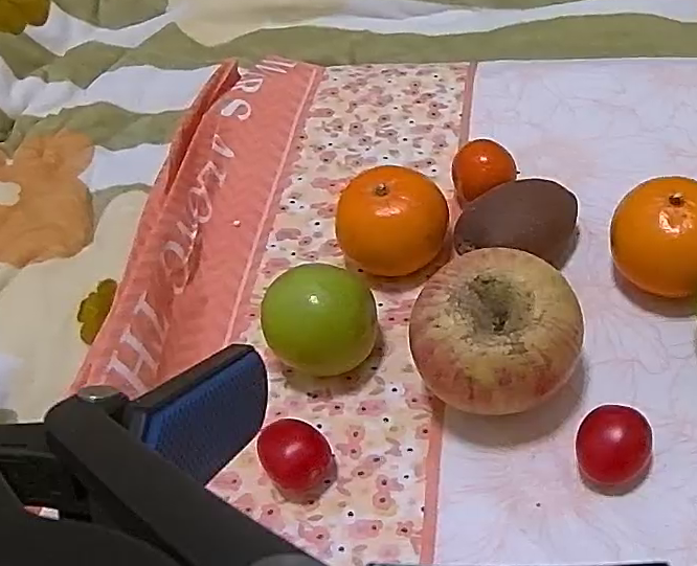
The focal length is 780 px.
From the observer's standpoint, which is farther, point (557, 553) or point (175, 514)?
point (557, 553)

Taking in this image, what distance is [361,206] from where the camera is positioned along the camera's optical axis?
39.0 centimetres

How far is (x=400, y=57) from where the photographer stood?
2.824 ft

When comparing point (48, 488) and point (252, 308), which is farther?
point (252, 308)

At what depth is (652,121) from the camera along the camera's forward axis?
0.442 meters

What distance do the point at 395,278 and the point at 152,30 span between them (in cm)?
72.4

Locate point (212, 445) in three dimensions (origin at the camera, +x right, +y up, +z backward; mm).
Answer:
(-24, -28, -134)

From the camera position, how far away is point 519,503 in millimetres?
317

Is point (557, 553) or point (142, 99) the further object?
point (142, 99)

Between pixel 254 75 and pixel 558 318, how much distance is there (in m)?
0.332

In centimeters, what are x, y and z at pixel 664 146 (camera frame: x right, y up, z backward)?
(18.4, 7.8, -42.6)

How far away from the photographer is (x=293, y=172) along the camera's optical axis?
47.9cm

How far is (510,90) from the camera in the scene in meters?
0.487

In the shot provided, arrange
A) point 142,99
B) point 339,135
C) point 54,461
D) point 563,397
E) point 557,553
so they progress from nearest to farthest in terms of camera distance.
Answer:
point 54,461, point 557,553, point 563,397, point 339,135, point 142,99

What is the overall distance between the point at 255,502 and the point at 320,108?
0.901 ft

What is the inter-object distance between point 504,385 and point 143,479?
23.4 cm

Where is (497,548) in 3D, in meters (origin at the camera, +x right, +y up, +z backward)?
(0.057, -0.111, -0.306)

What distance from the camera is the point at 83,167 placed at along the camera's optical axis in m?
0.861

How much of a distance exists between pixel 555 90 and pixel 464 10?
0.444 metres

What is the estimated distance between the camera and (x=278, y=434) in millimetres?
338

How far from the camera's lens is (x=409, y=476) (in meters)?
0.337

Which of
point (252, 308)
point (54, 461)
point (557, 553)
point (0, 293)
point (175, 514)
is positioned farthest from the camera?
point (0, 293)

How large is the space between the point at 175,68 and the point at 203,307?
1.970 feet
